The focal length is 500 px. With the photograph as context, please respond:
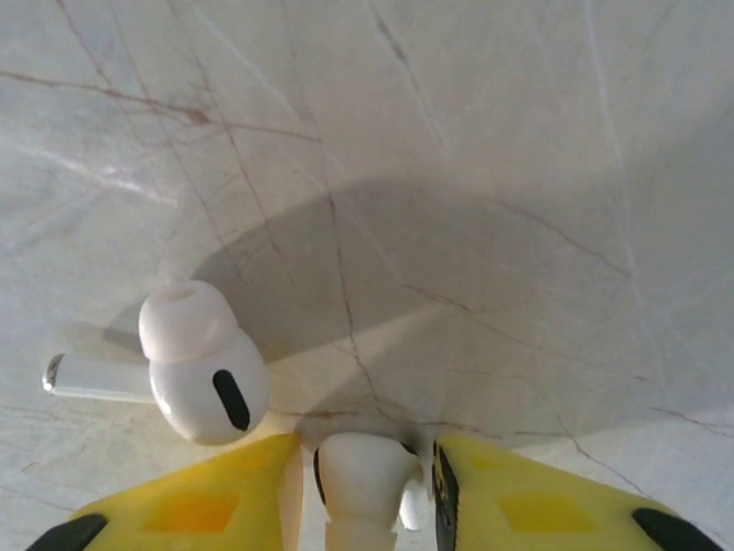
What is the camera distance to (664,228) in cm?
6.8

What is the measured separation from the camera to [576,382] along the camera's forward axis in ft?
0.281

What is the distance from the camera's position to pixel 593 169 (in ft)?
0.207

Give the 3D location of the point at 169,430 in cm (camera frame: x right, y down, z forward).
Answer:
(-3.5, 2.8, 8.9)

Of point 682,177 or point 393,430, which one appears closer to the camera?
point 682,177

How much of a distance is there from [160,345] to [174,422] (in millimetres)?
11

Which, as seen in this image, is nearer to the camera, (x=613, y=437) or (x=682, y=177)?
(x=682, y=177)

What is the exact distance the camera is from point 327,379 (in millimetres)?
83

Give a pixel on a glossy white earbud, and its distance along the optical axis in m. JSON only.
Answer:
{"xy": [361, 472], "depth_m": 0.086}

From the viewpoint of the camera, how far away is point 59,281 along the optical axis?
70mm

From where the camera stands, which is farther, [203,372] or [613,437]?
[613,437]

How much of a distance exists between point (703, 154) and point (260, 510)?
72 millimetres

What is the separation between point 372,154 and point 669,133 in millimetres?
36

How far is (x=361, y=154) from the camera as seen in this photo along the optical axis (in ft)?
0.199

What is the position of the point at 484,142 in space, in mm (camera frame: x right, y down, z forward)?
(14, -16, 60)

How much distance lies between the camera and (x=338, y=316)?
0.247ft

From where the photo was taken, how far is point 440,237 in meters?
0.068

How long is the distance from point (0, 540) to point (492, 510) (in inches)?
4.36
